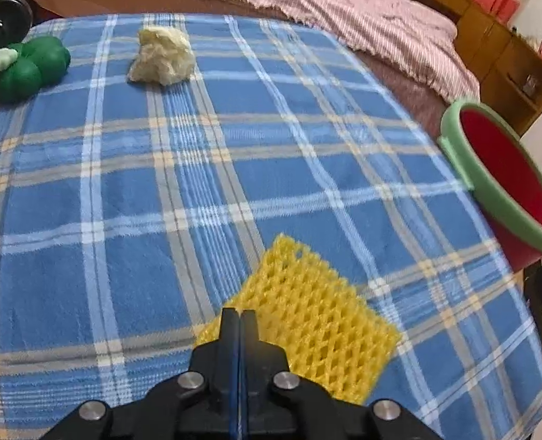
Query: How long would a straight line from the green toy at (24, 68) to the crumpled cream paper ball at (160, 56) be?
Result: 119 millimetres
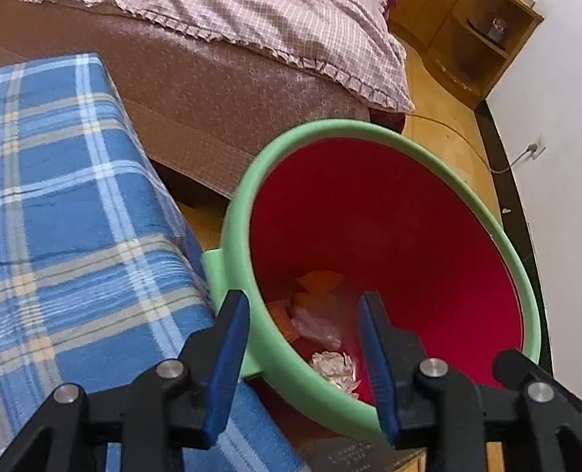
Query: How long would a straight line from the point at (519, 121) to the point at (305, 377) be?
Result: 1879 millimetres
